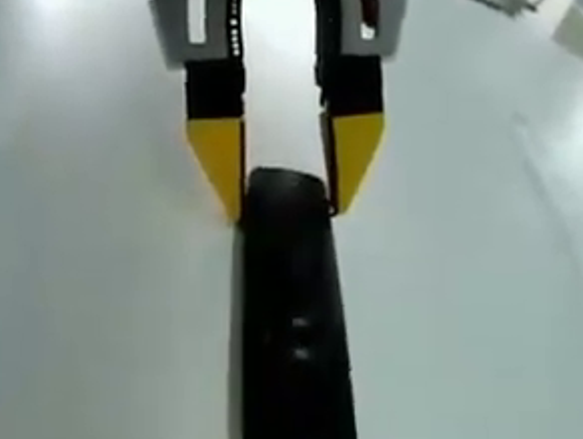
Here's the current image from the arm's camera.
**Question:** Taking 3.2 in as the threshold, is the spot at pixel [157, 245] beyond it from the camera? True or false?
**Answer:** true

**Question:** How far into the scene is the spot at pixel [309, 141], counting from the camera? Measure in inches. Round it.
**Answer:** 9 in

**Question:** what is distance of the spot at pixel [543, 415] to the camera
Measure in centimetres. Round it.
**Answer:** 16 cm

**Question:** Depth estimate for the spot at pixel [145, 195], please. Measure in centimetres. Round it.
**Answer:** 19 cm

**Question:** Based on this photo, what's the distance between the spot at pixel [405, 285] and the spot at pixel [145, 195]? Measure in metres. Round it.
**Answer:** 0.13 m

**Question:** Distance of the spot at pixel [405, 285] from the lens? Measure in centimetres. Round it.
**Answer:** 19 cm

